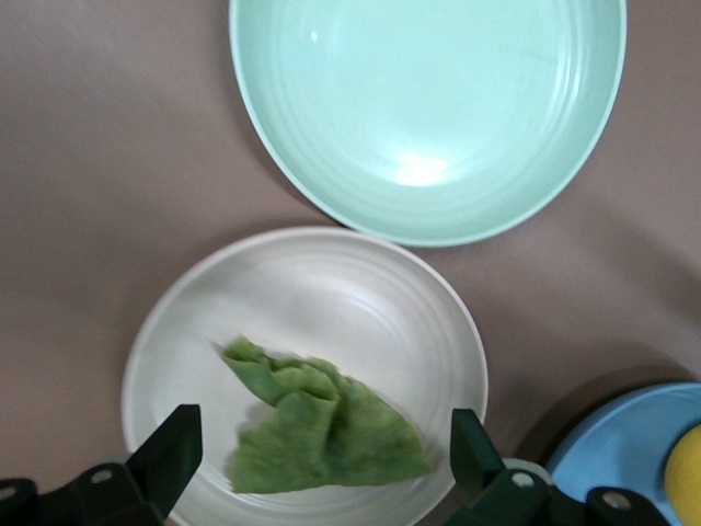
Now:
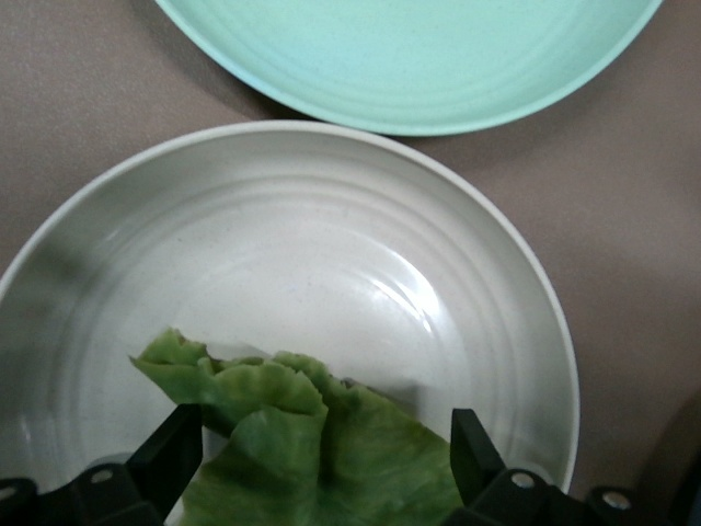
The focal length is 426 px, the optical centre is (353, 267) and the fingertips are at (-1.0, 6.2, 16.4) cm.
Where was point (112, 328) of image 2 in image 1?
[206, 331]
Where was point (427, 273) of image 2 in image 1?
[408, 316]
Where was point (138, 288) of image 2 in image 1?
[225, 309]
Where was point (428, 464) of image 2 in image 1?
[392, 432]
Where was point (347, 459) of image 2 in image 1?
[344, 426]
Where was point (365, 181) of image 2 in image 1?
[377, 261]
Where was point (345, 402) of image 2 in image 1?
[347, 391]
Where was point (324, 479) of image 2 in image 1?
[329, 436]
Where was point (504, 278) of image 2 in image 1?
[453, 326]
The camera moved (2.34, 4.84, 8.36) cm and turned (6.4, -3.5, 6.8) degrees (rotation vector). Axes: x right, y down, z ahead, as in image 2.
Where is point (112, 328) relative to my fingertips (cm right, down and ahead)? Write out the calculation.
Match in image 1: (206, 331)
Lens distortion: small
Without the rotation = (206, 331) rotated by (-6.4, 3.5, -6.8) degrees = (243, 395)
Parallax in x = 243 − 112 = 131 px
Pixels from centre = 243 − 353 = -110 px
Depth = (focal length × move right − pixels from centre × move ahead) ÷ parallax = (426 × 2.34 − (-110) × 8.36) ÷ 131 = (996.84 − (-919.6)) ÷ 131 = 1916.44 ÷ 131 = 14.6 cm
Right of the camera = (x − centre x) × depth ÷ focal length = (112 − 353) × 14.6 ÷ 426 = -8.3 cm
Down from the camera = (y − centre y) × depth ÷ focal length = (328 − 267) × 14.6 ÷ 426 = 2.1 cm
From the fingertips = (right, down, depth) − fingertips = (-8.3, 2.1, 14.6) − (-1.0, 6.2, 16.4) = (-7.3, -4.1, -1.8) cm
Would closing now pinch that exact spot? no
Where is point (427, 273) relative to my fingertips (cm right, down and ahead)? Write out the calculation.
Match in image 1: (408, 316)
Lens distortion: small
Without the rotation = (408, 316) rotated by (-6.4, 3.5, -6.8) degrees = (444, 357)
Parallax in y = 357 − 273 = 84 px
Pixels from centre = 357 − 267 = 90 px
Depth = (focal length × move down − pixels from centre × move ahead) ÷ parallax = (426 × 4.84 − 90 × 8.36) ÷ 84 = (2061.84 − 752.4) ÷ 84 = 1309.44 ÷ 84 = 15.6 cm
Right of the camera = (x − centre x) × depth ÷ focal length = (427 − 353) × 15.6 ÷ 426 = 2.7 cm
Down from the camera = (y − centre y) × depth ÷ focal length = (273 − 267) × 15.6 ÷ 426 = 0.2 cm
From the fingertips = (right, down, depth) − fingertips = (2.7, 0.2, 15.6) − (-1.0, 6.2, 16.4) = (3.7, -6.0, -0.8) cm
Would closing now pinch that exact spot? no
